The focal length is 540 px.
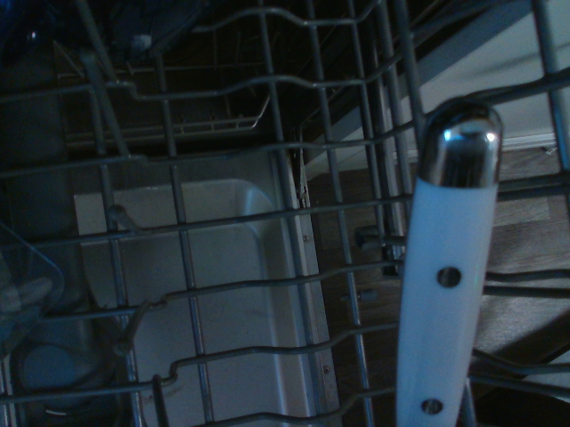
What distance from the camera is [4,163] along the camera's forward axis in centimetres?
21.6

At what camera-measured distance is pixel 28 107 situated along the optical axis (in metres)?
0.219

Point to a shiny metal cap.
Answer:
(461, 152)

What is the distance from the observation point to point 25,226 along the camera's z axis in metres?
0.216
